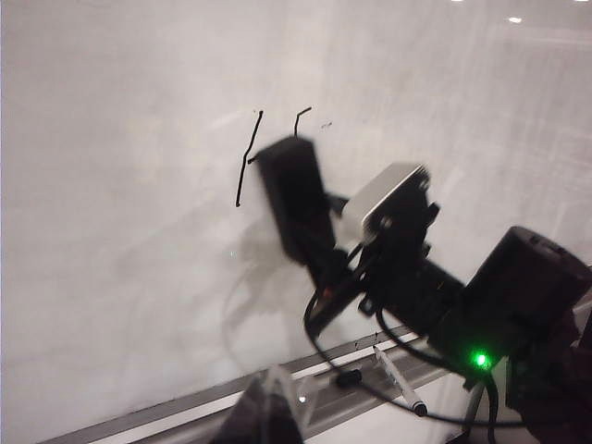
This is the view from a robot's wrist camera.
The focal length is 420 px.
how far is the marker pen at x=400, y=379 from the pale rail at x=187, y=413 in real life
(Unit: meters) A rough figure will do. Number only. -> 0.26
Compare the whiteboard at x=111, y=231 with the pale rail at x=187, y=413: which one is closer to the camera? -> whiteboard
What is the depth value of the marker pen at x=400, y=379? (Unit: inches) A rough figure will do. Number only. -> 21
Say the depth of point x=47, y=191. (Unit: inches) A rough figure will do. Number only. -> 12
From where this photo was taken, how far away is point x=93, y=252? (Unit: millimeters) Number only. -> 328
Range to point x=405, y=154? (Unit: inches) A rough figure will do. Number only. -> 19
